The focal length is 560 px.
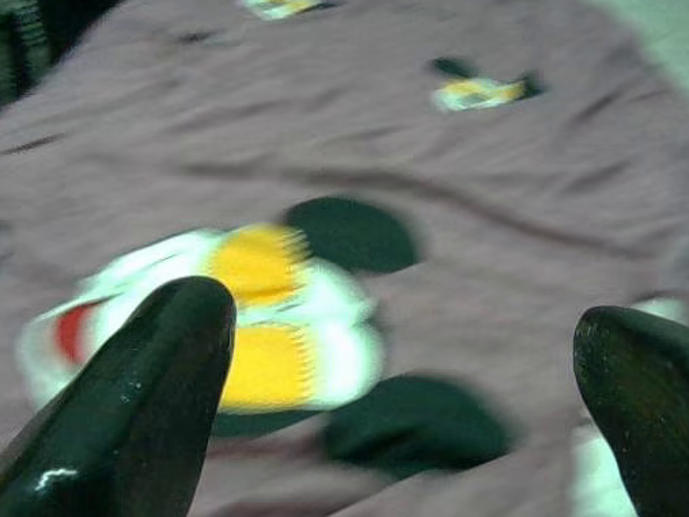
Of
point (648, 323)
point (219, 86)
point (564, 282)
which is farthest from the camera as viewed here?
point (219, 86)

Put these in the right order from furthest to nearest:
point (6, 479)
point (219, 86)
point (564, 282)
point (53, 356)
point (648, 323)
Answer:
point (219, 86)
point (564, 282)
point (53, 356)
point (648, 323)
point (6, 479)

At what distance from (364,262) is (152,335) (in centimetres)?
31.1

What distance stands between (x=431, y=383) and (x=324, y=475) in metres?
0.08

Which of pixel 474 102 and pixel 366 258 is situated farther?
pixel 474 102

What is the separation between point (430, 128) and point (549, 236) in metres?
0.16

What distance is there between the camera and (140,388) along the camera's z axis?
2.58 inches

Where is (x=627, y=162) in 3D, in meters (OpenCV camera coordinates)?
(0.256, -0.087, 0.493)

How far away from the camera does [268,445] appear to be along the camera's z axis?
26.0 centimetres

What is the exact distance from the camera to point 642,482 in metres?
0.08

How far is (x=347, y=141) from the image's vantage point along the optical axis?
48.5 cm

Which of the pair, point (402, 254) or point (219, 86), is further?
point (219, 86)

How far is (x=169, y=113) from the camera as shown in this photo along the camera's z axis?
50.6cm

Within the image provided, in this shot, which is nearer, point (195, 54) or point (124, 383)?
point (124, 383)

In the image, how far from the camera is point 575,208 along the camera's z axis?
1.447 ft

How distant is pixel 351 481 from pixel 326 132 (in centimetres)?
32.8

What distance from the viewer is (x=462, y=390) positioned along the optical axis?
30.0 cm

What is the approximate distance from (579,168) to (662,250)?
0.365 feet

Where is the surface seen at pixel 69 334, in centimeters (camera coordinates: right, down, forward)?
(-15.8, 4.4, 32.6)

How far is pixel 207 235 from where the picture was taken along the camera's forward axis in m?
0.39

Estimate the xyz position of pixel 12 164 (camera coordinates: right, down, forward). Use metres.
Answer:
(-0.253, -0.071, 0.441)

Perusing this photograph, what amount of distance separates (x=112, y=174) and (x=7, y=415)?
0.21 meters

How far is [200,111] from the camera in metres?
0.51
